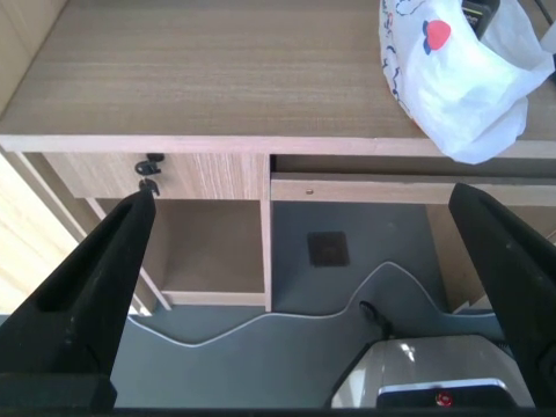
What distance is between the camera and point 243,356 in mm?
927

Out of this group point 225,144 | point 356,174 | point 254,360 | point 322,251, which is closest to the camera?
point 225,144

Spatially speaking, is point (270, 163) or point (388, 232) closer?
point (270, 163)

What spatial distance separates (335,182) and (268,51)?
19.5cm

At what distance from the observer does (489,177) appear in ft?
1.674

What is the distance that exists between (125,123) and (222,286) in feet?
1.863

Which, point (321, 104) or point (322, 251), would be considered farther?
point (322, 251)

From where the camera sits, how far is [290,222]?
1146mm

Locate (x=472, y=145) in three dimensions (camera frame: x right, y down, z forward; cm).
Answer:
(18.5, -6.0, 36.9)

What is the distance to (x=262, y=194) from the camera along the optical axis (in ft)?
1.694

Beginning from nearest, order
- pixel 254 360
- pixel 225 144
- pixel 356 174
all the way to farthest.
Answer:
pixel 225 144
pixel 356 174
pixel 254 360

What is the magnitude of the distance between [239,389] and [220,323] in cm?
16.5

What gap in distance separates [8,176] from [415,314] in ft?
3.082

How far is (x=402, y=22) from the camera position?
37.3 cm

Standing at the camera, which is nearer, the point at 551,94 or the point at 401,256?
the point at 551,94

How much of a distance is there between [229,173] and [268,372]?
2.024ft

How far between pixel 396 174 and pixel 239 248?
1.780 ft

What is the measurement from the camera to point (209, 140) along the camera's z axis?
413mm

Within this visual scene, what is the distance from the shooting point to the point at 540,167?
528 mm

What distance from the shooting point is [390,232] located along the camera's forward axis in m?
1.141

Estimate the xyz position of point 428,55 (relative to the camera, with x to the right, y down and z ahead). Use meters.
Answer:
(0.135, -0.138, 0.346)

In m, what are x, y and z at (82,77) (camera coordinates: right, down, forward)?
(-0.241, -0.162, 0.460)

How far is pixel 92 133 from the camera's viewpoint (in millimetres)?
407
